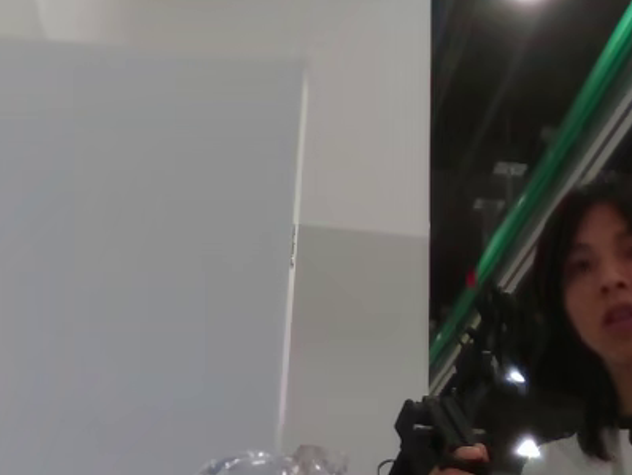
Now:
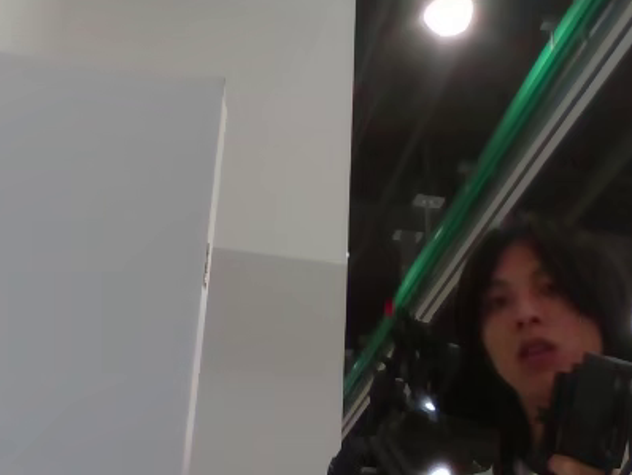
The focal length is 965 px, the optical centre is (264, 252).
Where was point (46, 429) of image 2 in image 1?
[144, 408]
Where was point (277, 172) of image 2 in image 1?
[355, 146]
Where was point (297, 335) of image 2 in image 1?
[380, 309]
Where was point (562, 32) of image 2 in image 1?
out of view
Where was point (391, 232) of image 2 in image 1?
[472, 201]
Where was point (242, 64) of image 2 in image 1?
[317, 39]
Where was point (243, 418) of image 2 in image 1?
[329, 392]
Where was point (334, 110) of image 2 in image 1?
[411, 81]
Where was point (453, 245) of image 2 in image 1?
[537, 212]
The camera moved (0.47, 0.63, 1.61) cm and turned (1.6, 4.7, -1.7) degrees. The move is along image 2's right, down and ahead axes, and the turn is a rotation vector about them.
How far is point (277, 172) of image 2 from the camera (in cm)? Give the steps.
Match in image 1: (355, 146)
Lens distortion: small
With the camera's turn undone = (355, 146) rotated by (-1.6, -4.7, 1.7) degrees = (278, 175)
Shift in y = 175 − 172 = 3 px, too small to triangulate
Depth ≈ 220.8 cm
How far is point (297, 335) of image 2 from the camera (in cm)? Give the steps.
Match in image 1: (380, 309)
Lens distortion: small
With the camera's turn undone = (380, 309) rotated by (-1.6, -4.7, 1.7) degrees = (298, 338)
Shift in y = 338 − 335 = 3 px, too small to triangulate
Depth ≈ 202.0 cm
